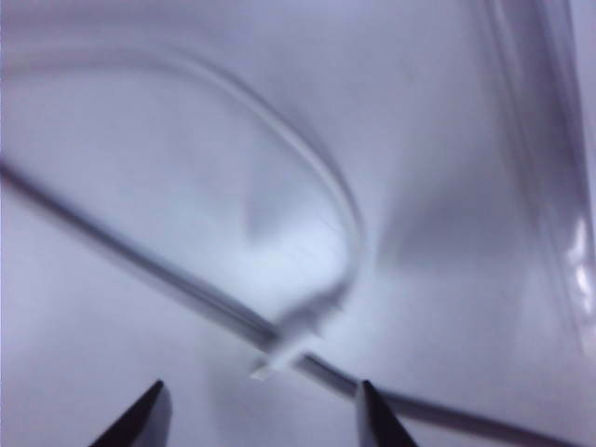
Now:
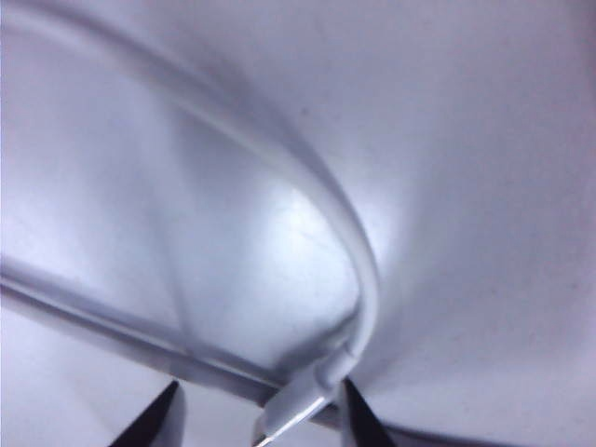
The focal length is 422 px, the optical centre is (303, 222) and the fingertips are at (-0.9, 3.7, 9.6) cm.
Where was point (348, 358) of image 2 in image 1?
[338, 311]
